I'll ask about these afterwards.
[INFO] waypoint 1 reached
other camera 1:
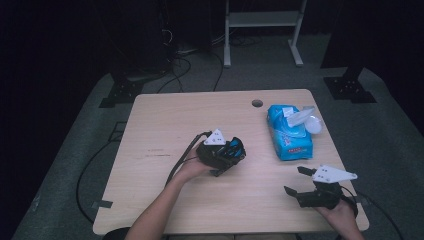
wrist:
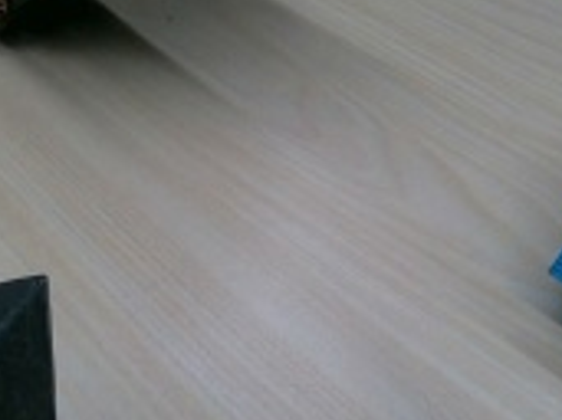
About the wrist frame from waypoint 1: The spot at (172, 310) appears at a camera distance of 19.2 cm.
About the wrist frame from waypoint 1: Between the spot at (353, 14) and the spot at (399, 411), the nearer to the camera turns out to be the spot at (399, 411).
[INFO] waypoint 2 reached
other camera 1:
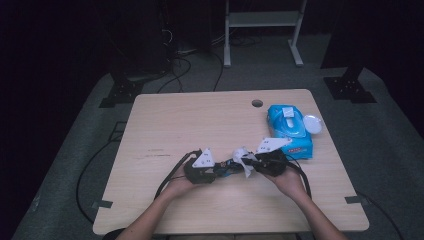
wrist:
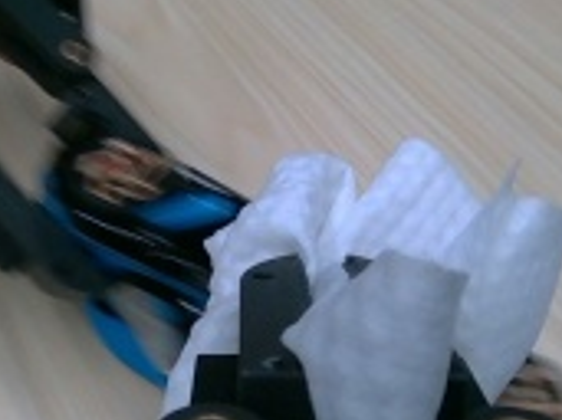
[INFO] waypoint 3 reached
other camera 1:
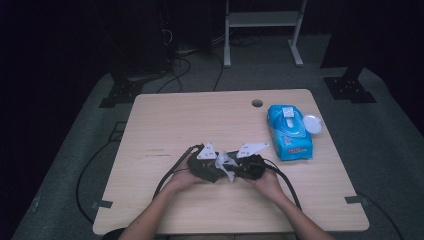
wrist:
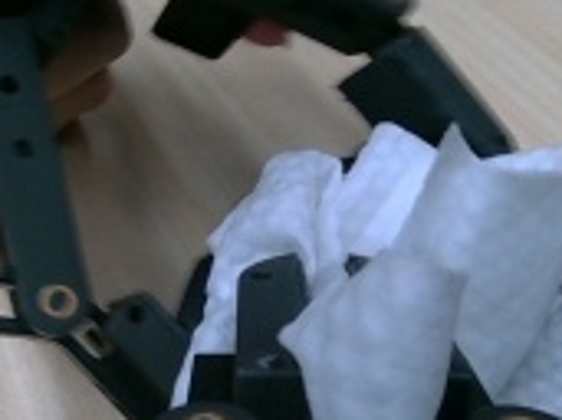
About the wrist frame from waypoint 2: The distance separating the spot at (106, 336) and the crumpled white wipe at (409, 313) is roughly 13.3 cm.
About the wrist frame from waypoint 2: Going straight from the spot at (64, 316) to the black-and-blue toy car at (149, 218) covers 6.4 cm.
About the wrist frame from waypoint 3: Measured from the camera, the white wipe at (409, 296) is 6.5 cm away.
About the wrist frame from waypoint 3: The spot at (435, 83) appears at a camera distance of 14.6 cm.
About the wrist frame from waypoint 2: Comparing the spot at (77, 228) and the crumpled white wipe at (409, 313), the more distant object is the spot at (77, 228).
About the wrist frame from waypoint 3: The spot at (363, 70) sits 15.0 cm from the camera.
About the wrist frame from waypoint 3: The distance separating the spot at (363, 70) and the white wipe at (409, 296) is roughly 9.2 cm.
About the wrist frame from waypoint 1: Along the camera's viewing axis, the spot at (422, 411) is 17.5 cm out.
